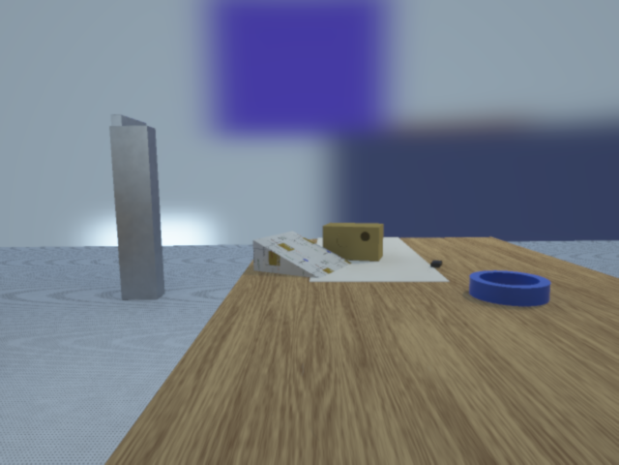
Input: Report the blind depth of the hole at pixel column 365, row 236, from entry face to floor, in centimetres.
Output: 2.1
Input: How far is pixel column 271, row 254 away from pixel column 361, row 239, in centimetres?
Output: 19.4
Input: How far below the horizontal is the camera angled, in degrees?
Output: 7
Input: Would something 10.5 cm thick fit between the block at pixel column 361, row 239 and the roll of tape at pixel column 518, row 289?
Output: Yes
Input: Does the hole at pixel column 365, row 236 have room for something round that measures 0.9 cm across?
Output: Yes
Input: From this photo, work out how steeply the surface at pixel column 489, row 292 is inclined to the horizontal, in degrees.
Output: 90
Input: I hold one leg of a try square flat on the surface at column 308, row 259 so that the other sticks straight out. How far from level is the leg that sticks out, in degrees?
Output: 67
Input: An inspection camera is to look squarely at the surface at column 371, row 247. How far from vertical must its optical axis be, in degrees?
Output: 90
